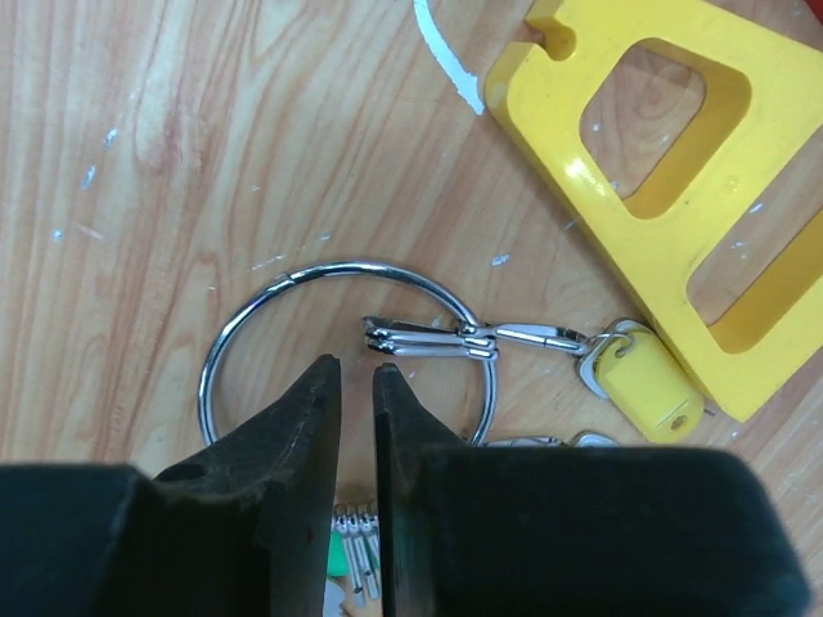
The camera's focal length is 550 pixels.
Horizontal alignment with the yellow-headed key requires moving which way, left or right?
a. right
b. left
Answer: a.
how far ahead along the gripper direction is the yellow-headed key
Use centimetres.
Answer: 0.9 centimetres.
